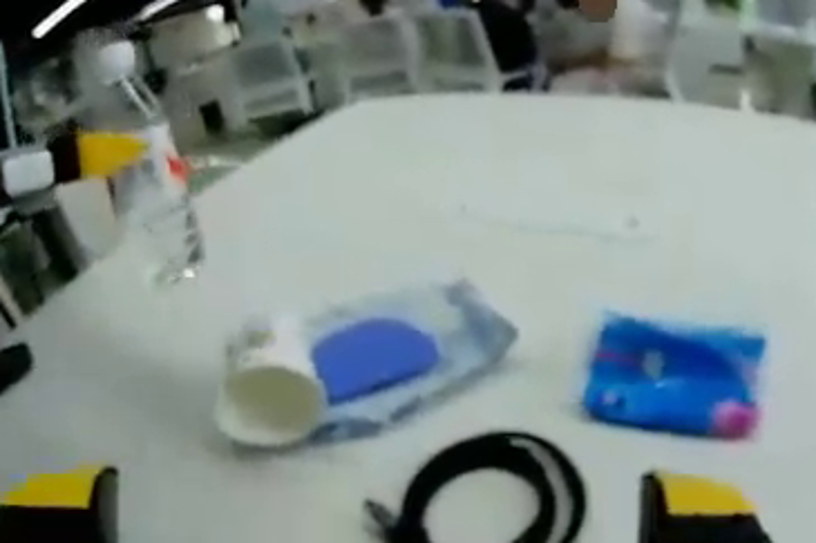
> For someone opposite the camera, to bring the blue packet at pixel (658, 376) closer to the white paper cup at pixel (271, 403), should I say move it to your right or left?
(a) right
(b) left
a
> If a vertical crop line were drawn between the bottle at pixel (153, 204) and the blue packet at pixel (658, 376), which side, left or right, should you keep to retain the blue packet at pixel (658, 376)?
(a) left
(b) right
b
